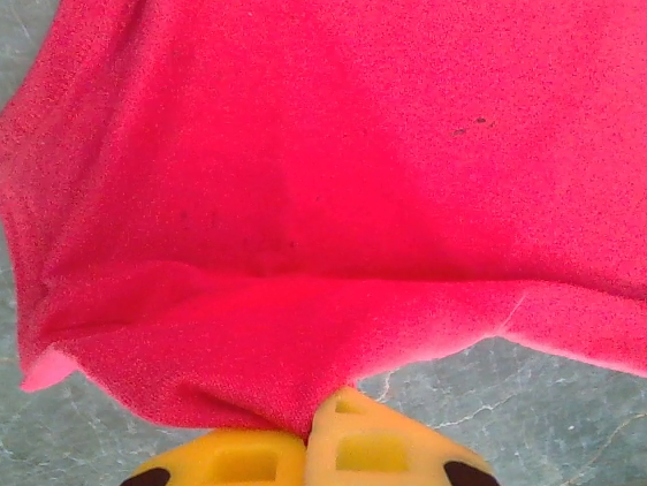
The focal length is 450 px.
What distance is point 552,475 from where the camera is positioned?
396 mm

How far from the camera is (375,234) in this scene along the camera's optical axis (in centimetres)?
24.5

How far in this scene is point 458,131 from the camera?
0.254m

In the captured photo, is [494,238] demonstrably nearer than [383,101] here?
No

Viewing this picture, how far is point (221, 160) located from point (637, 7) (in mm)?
249

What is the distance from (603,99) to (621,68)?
19 millimetres

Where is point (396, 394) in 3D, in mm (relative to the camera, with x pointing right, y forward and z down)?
(50, 312, 104)

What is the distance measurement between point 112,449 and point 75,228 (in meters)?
0.144

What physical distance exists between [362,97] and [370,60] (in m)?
0.018

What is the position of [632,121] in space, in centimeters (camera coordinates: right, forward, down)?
(18.7, 28.1, -7.4)

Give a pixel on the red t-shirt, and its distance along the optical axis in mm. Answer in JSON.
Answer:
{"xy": [319, 162], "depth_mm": 230}

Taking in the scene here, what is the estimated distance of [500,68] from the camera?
0.251 m

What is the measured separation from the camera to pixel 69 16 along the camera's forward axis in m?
0.182

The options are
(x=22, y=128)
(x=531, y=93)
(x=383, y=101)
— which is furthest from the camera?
(x=531, y=93)

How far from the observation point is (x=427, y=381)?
1.038 ft

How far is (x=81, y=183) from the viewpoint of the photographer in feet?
0.648

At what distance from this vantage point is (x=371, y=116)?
0.772ft
